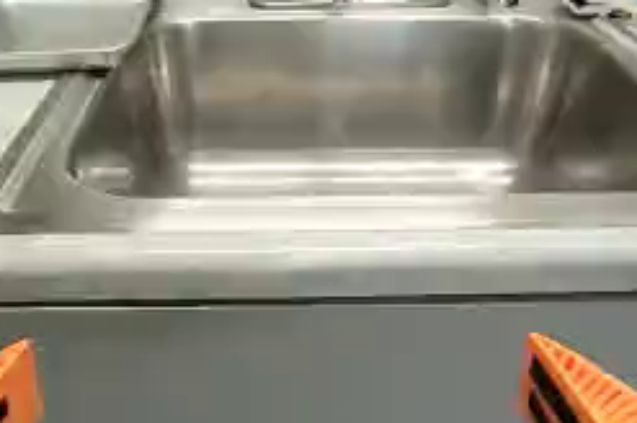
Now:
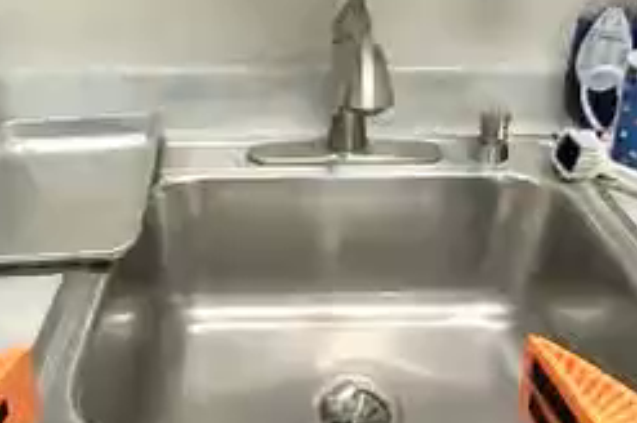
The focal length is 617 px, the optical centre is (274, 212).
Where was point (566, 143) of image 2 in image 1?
out of view
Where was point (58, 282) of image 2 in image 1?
[49, 87]
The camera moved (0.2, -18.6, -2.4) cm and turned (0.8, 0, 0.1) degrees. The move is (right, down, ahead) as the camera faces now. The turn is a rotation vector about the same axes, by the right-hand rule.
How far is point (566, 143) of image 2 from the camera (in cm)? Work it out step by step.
Same point in image 1: out of view, so can't triangulate
Depth ~ 77.2 cm
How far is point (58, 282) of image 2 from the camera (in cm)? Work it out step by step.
Same point in image 1: (49, 87)
Lens distortion: small
Corrected for the turn = (49, 87) rotated by (-0.8, 0, -0.1) degrees = (49, 96)
Disparity in y = 96 - 282 = -186 px
Pixels from centre = 96 - 212 = -116 px
Depth = (focal length * move down - pixels from centre * move ahead) / disparity = (617 * (-18.6) - (-116) * (-2.4)) / (-186) = (-11476.2 - 278.4) / (-186) = -11754.6 / (-186) = 63.2 cm
